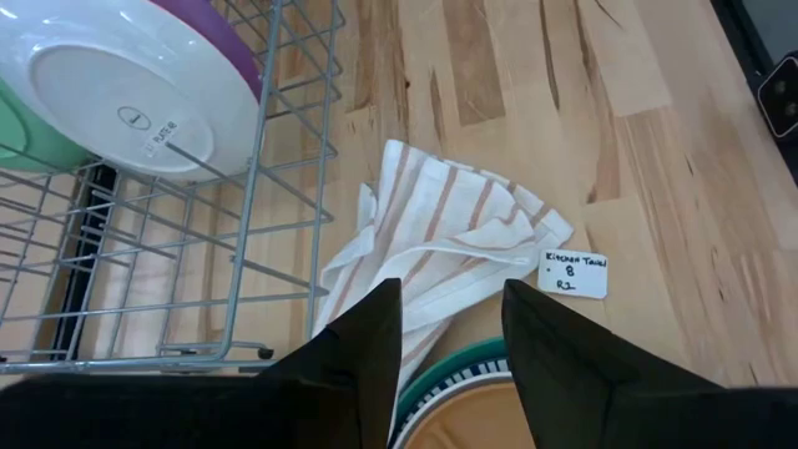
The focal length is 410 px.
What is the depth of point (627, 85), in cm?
34.9
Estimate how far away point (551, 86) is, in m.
0.37
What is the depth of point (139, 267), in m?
0.49
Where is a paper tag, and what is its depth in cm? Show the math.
Position in the image: (571, 275)
Edge pixels: (539, 269), (607, 277)
Size in the image = sqrt((607 - 539)^2 + (277 - 269)^2) = 68 px
Physical size ≈ 5.0 cm
Depth = focal length * physical size / size in the image = 410 * 5.0 / 68 = 30.1 cm
